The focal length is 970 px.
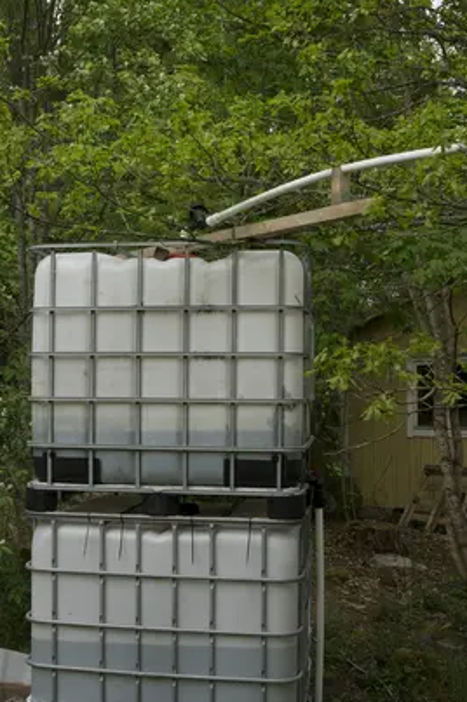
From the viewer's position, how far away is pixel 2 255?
282 inches

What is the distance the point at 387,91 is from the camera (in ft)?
26.0

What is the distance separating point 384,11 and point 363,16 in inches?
8.1

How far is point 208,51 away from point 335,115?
10.2 feet

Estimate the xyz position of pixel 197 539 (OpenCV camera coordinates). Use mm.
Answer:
(-162, 850, 4379)

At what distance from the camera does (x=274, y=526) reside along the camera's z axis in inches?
171

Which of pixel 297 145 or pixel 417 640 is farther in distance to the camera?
pixel 417 640

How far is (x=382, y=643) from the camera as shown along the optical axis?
23.1ft

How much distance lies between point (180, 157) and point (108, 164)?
646mm

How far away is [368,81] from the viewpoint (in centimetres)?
699

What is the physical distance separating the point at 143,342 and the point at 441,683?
136 inches

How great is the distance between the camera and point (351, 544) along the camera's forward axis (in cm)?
1175

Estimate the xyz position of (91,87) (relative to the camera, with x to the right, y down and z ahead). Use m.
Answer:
(-1.16, -2.14, 7.89)

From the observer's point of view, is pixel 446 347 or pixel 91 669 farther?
pixel 446 347

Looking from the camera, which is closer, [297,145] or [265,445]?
[265,445]

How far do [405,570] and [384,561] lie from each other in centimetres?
46

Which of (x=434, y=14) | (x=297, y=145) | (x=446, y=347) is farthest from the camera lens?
(x=446, y=347)

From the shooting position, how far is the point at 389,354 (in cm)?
504

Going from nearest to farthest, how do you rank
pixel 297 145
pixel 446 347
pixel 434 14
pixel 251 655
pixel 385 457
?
1. pixel 251 655
2. pixel 297 145
3. pixel 434 14
4. pixel 446 347
5. pixel 385 457

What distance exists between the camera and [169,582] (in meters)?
4.38

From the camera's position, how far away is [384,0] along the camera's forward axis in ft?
20.8

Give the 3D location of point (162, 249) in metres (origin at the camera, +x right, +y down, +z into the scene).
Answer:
(-0.33, -0.47, 4.55)

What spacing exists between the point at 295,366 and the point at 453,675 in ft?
10.5
